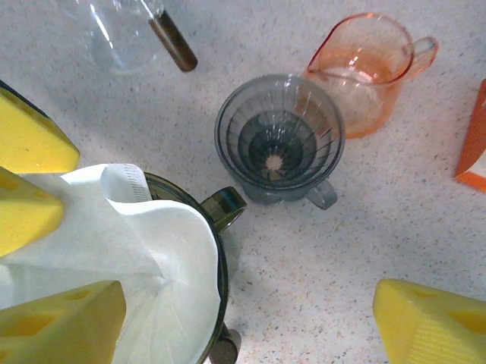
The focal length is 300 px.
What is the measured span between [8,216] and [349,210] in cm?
27.8

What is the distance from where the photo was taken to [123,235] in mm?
158

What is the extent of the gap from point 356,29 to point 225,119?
153 mm

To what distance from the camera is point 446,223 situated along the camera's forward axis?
0.299 meters

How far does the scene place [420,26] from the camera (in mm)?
357

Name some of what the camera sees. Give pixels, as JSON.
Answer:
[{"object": "white paper coffee filter", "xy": [152, 257]}, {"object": "orange glass pitcher", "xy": [364, 68]}]

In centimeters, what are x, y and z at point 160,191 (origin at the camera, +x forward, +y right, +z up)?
(14.3, -4.1, -0.3)

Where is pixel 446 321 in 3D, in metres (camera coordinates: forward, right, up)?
(0.064, 0.044, -0.030)

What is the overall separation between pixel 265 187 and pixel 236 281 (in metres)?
0.113

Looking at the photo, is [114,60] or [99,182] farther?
[114,60]

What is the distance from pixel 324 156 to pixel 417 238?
0.461 feet

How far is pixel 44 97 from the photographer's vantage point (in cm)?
35.2

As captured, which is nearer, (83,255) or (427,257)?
(83,255)

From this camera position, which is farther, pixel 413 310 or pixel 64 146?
pixel 64 146

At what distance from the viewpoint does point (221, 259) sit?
13.1cm

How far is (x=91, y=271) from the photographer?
163 millimetres

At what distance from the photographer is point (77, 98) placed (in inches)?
13.80

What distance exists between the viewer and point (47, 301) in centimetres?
7.7
